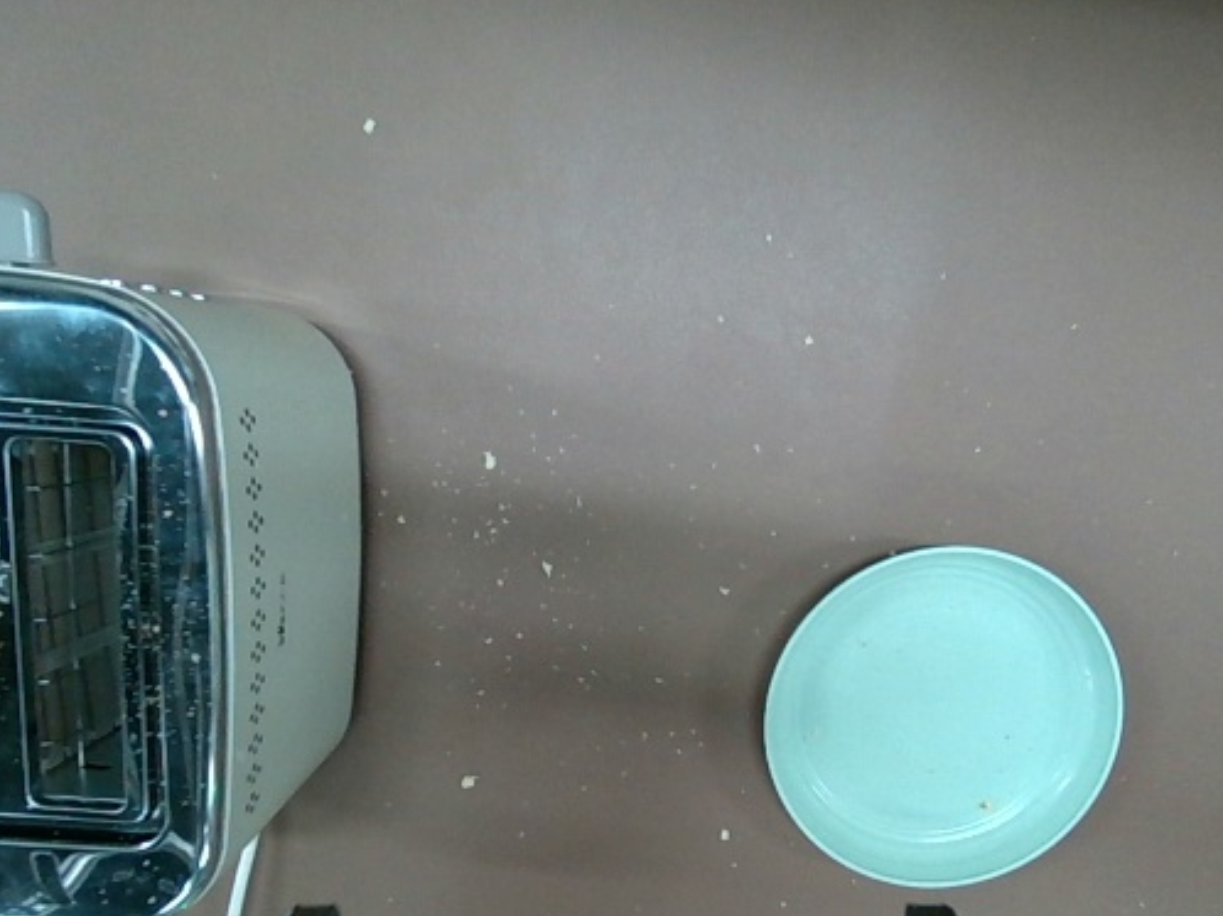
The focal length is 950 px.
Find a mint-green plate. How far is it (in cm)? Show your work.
Location: (949, 701)
Edge pixels: (764, 717), (1121, 717)
Size in pixels = 1121 − 764 = 357 px
Real size ≈ 19.9 cm
Distance = focal length × real size ÷ size in pixels = 950 × 19.9 ÷ 357 = 53.0 cm
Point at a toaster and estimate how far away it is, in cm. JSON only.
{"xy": [151, 450], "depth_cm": 32.6}
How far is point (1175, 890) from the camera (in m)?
0.572
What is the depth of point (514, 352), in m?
0.500
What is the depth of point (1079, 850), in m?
0.566
